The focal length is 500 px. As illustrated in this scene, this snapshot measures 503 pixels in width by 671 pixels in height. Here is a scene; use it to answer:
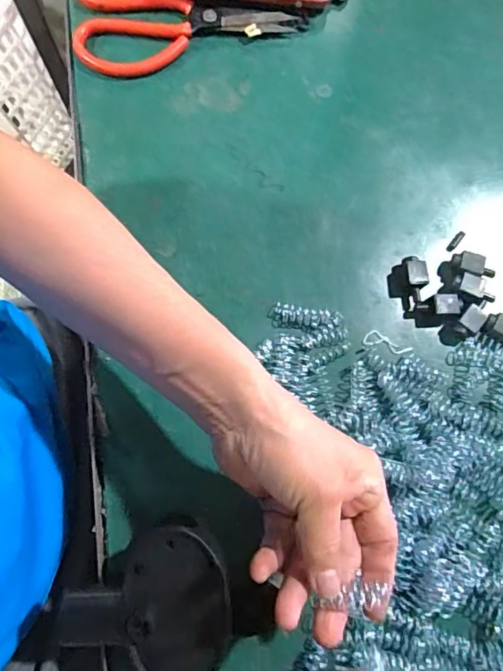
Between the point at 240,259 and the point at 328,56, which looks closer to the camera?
the point at 240,259

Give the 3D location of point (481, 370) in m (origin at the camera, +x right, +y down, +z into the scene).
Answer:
(0.180, 0.027, 0.390)

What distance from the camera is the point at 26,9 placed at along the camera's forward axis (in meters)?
0.539

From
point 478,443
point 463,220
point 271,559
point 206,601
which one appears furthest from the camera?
point 463,220

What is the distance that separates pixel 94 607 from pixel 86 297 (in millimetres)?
196

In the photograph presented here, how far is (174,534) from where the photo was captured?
0.313 metres

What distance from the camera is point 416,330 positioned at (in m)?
0.400

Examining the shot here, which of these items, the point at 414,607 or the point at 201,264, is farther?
the point at 201,264

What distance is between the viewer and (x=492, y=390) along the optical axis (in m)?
0.386

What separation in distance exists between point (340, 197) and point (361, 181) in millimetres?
22

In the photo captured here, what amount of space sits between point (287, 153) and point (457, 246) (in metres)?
0.163

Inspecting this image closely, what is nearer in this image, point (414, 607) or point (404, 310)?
point (414, 607)

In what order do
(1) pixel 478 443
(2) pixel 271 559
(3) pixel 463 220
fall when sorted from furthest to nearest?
(3) pixel 463 220 → (1) pixel 478 443 → (2) pixel 271 559

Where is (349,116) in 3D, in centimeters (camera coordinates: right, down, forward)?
(8.6, -19.3, 43.9)

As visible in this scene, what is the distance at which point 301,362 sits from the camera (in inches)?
15.22

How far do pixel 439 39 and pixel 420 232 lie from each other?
0.194 metres

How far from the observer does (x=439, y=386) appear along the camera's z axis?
1.248 ft

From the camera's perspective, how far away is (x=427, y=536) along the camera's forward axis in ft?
1.147

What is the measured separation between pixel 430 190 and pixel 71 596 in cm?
40.6

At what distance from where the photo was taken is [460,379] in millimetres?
390

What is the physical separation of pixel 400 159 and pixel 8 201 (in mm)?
312

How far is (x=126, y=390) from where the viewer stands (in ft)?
1.236

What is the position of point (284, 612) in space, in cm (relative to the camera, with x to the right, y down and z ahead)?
(1.7, 14.4, 25.9)
